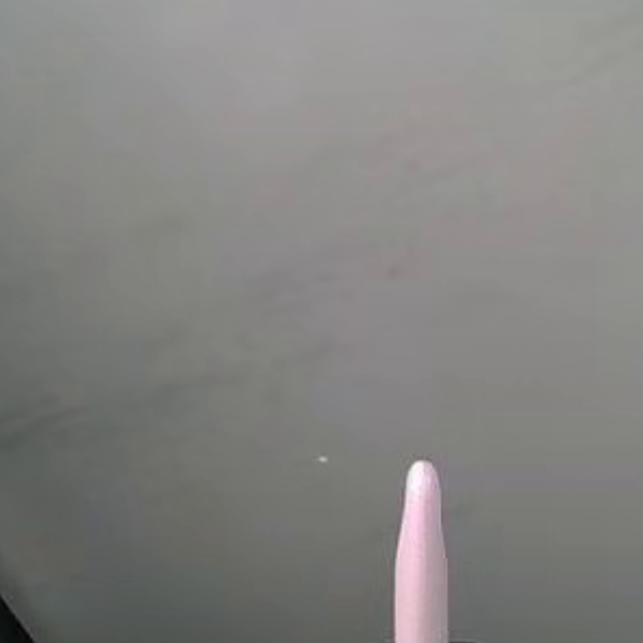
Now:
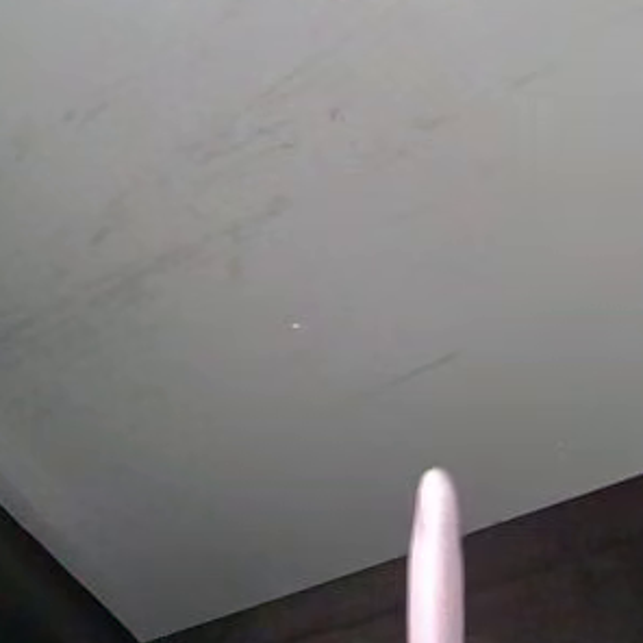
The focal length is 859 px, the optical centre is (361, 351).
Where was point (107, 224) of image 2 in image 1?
[157, 337]
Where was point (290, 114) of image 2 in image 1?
[352, 262]
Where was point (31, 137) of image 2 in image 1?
[101, 246]
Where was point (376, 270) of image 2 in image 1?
[410, 418]
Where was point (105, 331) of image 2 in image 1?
[135, 436]
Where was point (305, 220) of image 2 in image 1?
[349, 361]
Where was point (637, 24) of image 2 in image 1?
out of view
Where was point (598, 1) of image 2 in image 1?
out of view
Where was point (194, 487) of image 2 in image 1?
[193, 601]
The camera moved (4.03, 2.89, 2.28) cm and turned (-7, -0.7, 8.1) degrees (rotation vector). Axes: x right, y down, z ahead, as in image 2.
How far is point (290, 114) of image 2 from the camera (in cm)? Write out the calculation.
In image 1: (352, 262)
Lens distortion: small
Corrected for the turn = (352, 262) rotated by (7, 0.7, -8.1) degrees = (342, 156)
Disparity in x = 342 − 290 = 52 px
Pixels from centre = 342 − 361 = -19 px
Depth = (focal length × move right − pixels from centre × move ahead) / disparity = (859 × 4.03 − (-19) × 2.28) / 52 = (3461.77 − (-43.32)) / 52 = 3505.09 / 52 = 67.4 cm
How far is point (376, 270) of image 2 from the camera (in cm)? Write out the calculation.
In image 1: (410, 418)
Lens distortion: small
Corrected for the turn = (410, 418) rotated by (7, 0.7, -8.1) degrees = (422, 305)
Disparity in x = 422 − 376 = 46 px
Pixels from centre = 422 − 361 = 61 px
Depth = (focal length × move right − pixels from centre × move ahead) / disparity = (859 × 4.03 − 61 × 2.28) / 46 = (3461.77 − 139.08) / 46 = 3322.69 / 46 = 72.2 cm
